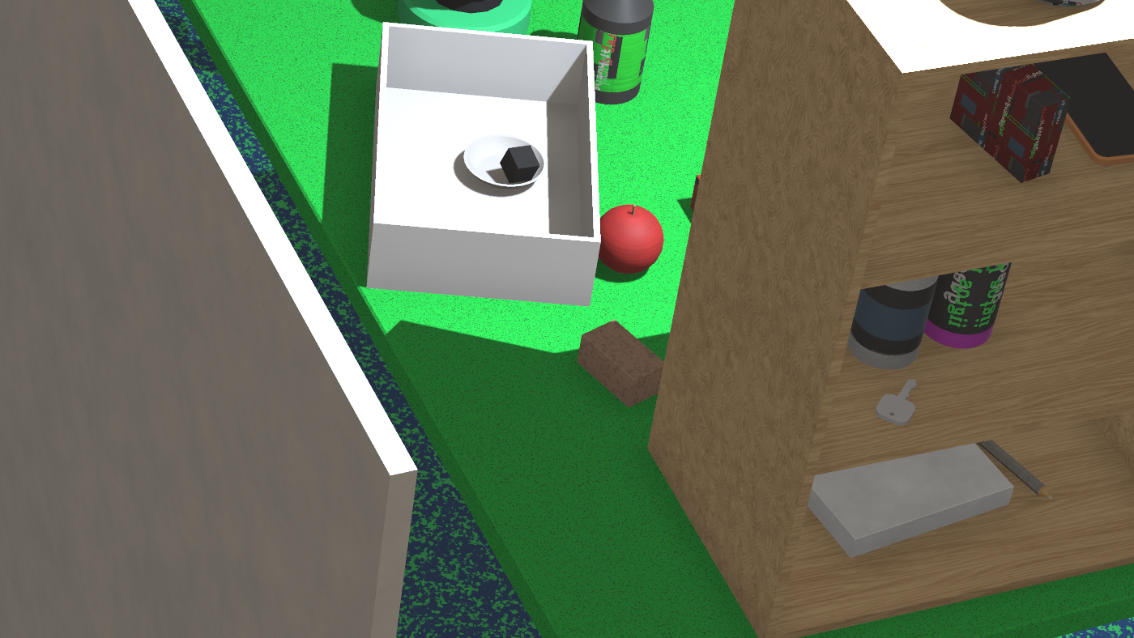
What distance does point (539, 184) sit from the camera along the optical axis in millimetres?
2913

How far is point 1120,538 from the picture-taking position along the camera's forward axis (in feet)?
8.659

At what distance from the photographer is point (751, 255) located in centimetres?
240.5

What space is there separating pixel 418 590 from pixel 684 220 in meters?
1.046

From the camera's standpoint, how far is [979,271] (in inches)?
96.61

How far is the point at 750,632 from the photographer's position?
2.514 metres

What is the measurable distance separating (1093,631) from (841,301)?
1.743 meters

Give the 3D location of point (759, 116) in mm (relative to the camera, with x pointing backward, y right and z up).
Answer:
(-2352, 145, 152)

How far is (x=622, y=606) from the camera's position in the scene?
2.518 m

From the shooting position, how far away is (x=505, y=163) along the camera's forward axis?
2.889 m

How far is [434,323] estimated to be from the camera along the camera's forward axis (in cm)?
275.0

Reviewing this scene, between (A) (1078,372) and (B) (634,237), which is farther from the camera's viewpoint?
(B) (634,237)

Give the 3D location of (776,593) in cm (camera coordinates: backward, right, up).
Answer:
(-246.6, 16.5, -21.7)

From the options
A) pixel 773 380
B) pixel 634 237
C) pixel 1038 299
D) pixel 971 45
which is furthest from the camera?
pixel 634 237

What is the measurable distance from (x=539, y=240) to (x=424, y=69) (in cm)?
31.4

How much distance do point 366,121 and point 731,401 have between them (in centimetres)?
62.4

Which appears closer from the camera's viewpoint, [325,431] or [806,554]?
[325,431]
